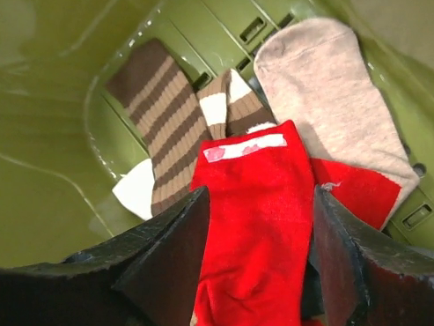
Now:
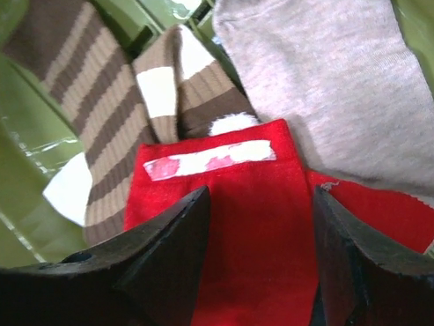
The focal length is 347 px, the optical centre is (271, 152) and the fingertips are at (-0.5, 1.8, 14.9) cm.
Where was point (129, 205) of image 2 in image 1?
[193, 180]
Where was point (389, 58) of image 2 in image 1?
[362, 91]
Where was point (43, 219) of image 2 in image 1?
[111, 208]
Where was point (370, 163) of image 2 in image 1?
[352, 155]
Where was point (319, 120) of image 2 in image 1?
[319, 127]
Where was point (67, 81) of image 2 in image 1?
[145, 107]
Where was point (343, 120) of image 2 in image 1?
[334, 126]
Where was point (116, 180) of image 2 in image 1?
[178, 170]
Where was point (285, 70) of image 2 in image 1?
[298, 96]
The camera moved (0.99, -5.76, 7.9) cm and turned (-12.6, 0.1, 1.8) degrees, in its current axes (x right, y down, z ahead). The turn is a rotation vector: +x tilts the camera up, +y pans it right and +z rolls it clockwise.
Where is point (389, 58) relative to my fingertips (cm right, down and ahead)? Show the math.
Same point in image 1: (362, 91)
Lens distortion: small
Without the rotation = (362, 91) rotated by (12.6, -0.1, -1.8) degrees = (364, 5)
Disparity in y = 5 − 58 = -53 px
Pixels from centre = 5 − 152 = -147 px
Depth = (focal length × move down − pixels from centre × move ahead) / disparity = (347 × (-5.76) − (-147) × 7.9) / (-53) = (-1998.72 − (-1161.3)) / (-53) = -837.42 / (-53) = 15.8 cm
Right of the camera = (x − centre x) × depth / focal length = (389 − 271) × 15.8 / 347 = 5.4 cm
Down from the camera = (y − centre y) × depth / focal length = (58 − 152) × 15.8 / 347 = -4.3 cm
Offset = (right, down, depth) − fingertips = (5.4, -4.3, 15.8) − (-0.5, 1.8, 14.9) = (5.9, -6.1, 0.9) cm
Would the fingertips close on that exact spot? no
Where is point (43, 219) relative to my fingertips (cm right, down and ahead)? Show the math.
Same point in image 1: (111, 208)
Lens distortion: small
Without the rotation = (111, 208) rotated by (12.6, -0.1, -1.8) degrees = (113, 136)
Disparity in y = 136 − 219 = -83 px
Pixels from centre = 136 − 152 = -16 px
Depth = (focal length × move down − pixels from centre × move ahead) / disparity = (347 × (-5.76) − (-16) × 7.9) / (-83) = (-1998.72 − (-126.4)) / (-83) = -1872.32 / (-83) = 22.6 cm
Right of the camera ≈ -15.1 cm
Down from the camera ≈ 4.4 cm
Offset = (right, down, depth) − fingertips = (-15.1, 4.4, 22.6) − (-0.5, 1.8, 14.9) = (-14.6, 2.6, 7.7) cm
Would the fingertips close on that exact spot? no
